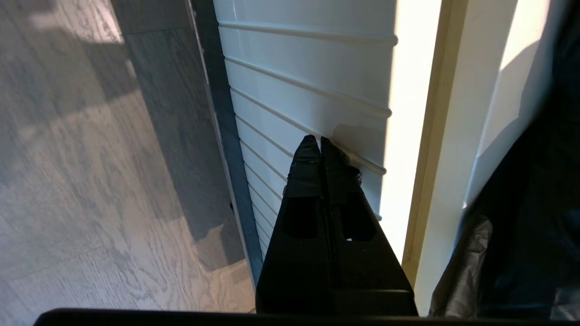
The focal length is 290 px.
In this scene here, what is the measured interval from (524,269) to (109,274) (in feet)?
1.92

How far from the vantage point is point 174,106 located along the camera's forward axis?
1.488 ft

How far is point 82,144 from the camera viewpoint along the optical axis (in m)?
0.41

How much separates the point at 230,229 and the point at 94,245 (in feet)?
0.78

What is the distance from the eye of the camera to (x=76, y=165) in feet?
1.36

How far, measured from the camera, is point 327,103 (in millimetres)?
130

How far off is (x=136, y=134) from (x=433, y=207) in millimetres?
428

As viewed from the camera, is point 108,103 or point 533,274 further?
point 108,103

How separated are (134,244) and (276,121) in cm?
45.3

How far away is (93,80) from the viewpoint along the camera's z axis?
38.7 cm

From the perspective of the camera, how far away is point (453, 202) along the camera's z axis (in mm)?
146

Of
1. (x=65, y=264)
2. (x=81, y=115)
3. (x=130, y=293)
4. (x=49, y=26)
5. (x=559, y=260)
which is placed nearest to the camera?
(x=559, y=260)

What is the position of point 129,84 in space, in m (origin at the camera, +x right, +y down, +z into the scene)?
(-0.228, -0.113, 0.411)

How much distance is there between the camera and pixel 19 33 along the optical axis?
335 millimetres

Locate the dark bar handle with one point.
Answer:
(224, 113)

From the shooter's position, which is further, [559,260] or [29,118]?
[29,118]

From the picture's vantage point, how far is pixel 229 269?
25.67 inches

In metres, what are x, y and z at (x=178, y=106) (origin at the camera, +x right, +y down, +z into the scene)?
(-0.177, -0.091, 0.457)
